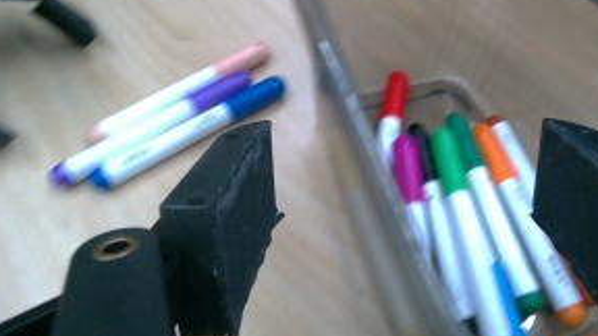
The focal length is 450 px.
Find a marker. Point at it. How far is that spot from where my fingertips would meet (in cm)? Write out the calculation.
Where the fingertips would meet: at (402, 144), depth ≈ 11.2 cm
Marker: at (262, 94), depth ≈ 31.4 cm
Forward = object depth - fingertip depth = 31.4 - 11.2 = 20.2 cm
Right of the fingertips ≈ -8.1 cm
Down from the fingertips ≈ -2.3 cm
Straight-line distance = √(forward² + right² + down²) = √(20.2² + (-8.1)² + (-2.3)²) = 21.9 cm
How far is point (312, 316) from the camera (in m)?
0.244
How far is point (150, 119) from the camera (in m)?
0.290
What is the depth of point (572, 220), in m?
0.088
